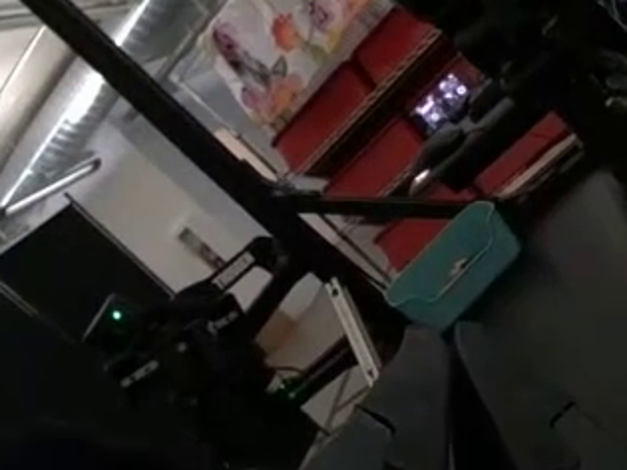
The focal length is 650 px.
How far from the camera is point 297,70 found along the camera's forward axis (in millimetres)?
2733

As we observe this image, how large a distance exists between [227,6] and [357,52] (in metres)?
0.568

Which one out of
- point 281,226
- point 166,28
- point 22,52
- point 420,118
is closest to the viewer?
point 281,226

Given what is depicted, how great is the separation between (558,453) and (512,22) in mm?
533

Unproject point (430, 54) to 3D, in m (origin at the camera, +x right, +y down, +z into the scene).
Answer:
(0.487, -0.741, 2.619)

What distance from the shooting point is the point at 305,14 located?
102.98 inches

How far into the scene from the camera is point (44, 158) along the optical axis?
493.4 cm

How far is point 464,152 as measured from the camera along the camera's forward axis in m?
1.049

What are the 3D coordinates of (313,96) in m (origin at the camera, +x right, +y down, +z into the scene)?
(0.007, -0.610, 2.863)

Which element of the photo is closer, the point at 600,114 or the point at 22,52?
the point at 600,114

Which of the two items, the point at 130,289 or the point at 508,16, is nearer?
the point at 508,16

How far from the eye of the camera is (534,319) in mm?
545

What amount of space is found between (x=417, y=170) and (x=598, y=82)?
473mm

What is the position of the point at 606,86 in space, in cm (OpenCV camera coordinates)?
(34.4, -17.4, 72.6)

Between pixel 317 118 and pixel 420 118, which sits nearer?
pixel 420 118

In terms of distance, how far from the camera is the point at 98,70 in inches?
31.92

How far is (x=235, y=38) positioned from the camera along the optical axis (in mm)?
2767

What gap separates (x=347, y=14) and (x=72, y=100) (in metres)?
2.814

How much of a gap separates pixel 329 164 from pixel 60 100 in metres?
2.600

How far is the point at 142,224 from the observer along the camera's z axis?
4.977 meters

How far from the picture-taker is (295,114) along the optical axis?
2901mm

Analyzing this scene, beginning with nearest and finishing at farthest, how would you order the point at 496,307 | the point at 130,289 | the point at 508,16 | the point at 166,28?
the point at 508,16 → the point at 496,307 → the point at 130,289 → the point at 166,28

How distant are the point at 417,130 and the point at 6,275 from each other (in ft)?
6.012
